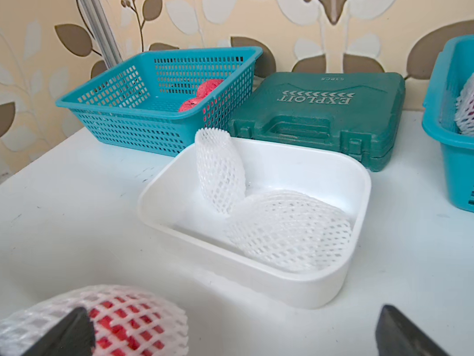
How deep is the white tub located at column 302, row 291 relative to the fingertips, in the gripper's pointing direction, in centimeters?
12.1 cm
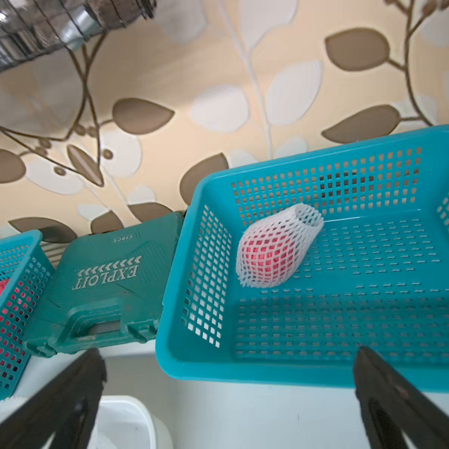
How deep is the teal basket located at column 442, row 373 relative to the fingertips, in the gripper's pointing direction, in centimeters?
4.4 cm
